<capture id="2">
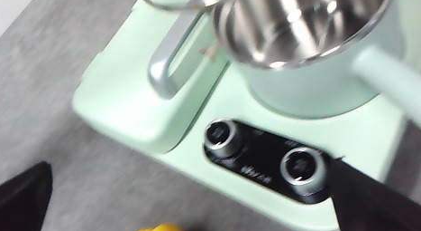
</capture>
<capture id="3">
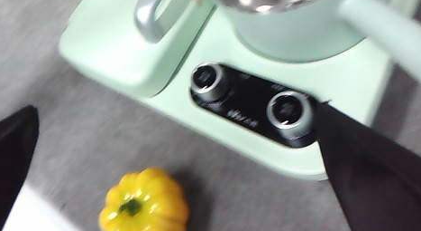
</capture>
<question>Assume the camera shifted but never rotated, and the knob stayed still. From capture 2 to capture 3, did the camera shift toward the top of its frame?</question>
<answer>No.</answer>
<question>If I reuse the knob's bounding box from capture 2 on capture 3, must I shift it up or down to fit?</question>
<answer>Up.</answer>
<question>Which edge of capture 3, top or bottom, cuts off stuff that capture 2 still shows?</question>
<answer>Top.</answer>
